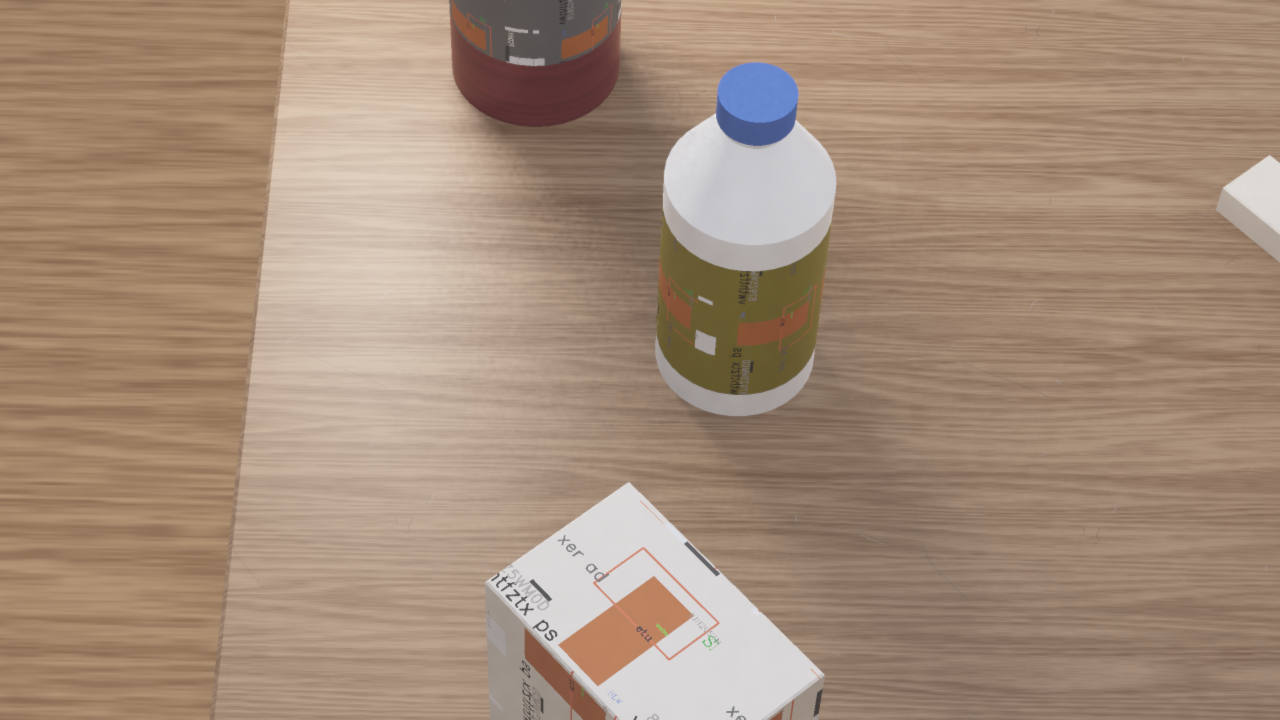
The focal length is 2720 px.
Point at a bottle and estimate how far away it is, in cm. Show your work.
Position in the image: (743, 249)
Opposite edges: (661, 234), (828, 244)
Span in pixels = √((828 − 661)² + (244 − 234)²) = 167 px
Physical span ≈ 6.5 cm
Distance from the camera = focal length × physical span / span in pixels = 2720 × 6.5 / 167 = 105.9 cm
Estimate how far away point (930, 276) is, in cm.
116.2
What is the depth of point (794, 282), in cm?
105.3
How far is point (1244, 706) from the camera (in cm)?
104.1
